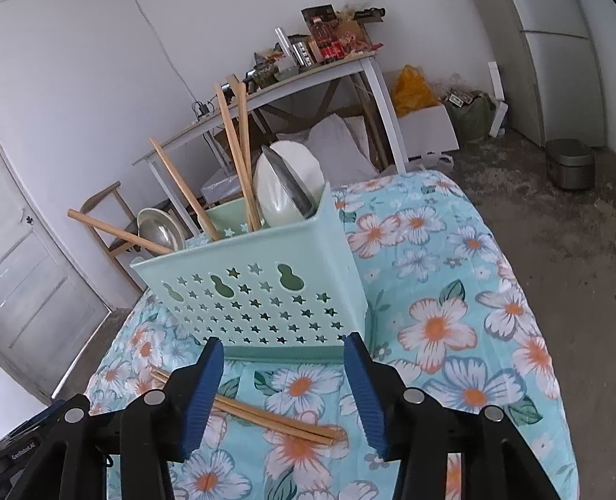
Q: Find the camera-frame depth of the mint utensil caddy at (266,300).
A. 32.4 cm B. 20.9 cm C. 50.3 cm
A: B
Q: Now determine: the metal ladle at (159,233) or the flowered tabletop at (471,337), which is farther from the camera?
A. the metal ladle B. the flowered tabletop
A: A
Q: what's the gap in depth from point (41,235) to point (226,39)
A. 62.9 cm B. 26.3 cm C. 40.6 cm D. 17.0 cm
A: A
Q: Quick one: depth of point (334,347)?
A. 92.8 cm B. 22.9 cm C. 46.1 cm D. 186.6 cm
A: B
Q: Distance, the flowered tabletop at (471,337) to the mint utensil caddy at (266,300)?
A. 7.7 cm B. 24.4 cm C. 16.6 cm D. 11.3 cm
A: C
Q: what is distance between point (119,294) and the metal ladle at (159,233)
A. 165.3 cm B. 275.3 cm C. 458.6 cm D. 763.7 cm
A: A
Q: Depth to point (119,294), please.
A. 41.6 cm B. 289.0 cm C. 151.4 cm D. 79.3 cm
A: C
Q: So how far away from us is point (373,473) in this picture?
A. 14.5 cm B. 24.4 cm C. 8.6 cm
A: A
